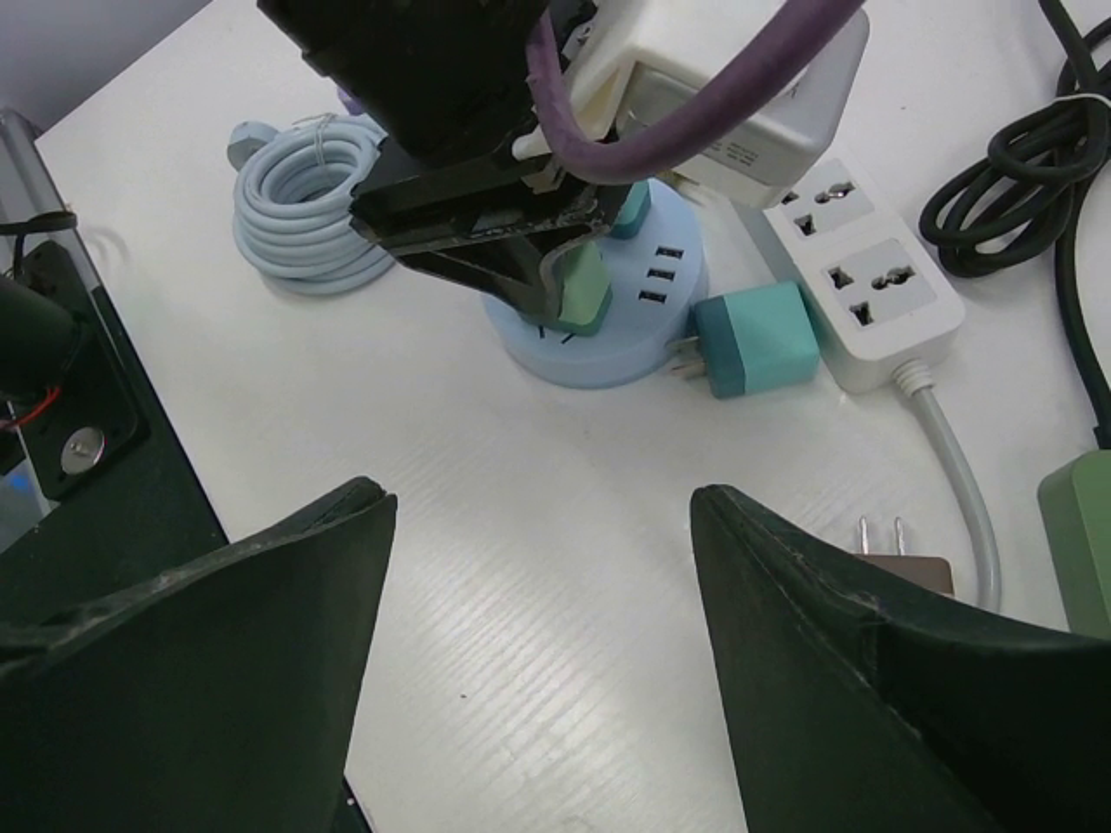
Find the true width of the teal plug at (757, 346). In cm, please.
4.7
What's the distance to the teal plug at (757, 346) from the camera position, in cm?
28.4
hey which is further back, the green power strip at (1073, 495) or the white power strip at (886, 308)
white power strip
